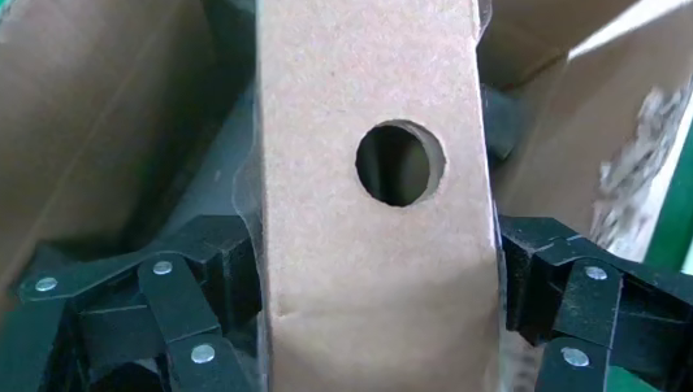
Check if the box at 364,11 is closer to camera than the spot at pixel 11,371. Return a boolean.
false
